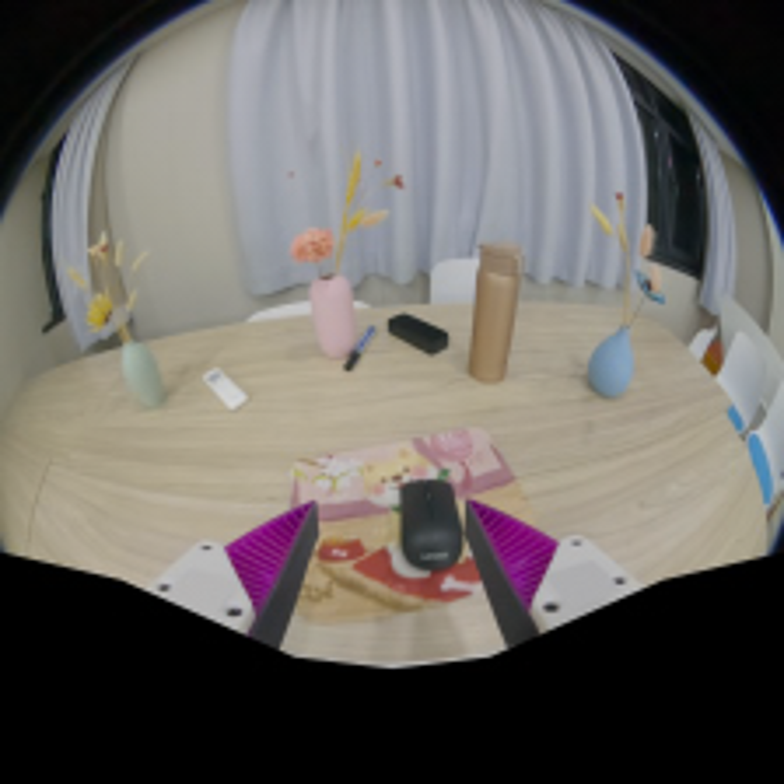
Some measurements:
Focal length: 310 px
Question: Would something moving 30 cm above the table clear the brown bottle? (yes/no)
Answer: yes

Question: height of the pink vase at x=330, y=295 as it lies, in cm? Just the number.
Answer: 14.2

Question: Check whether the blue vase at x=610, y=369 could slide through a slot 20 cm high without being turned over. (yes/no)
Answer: yes

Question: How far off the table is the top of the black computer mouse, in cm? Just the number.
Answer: 4.1

